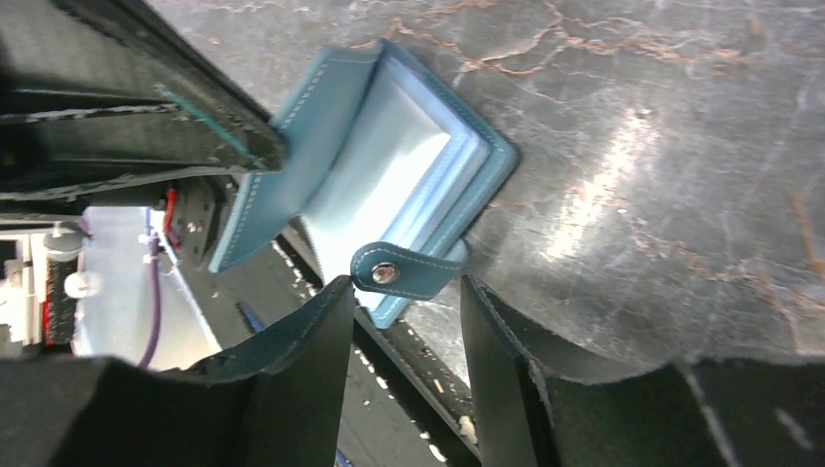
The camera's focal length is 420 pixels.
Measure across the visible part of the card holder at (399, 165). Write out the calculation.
True size ≈ 11.1 cm
Edge pixels: (324, 279), (429, 71)
Apparent size = √((429 - 324)² + (279 - 71)²) = 233 px
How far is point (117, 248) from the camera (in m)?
0.521
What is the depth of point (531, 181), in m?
0.150
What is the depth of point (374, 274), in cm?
14.6
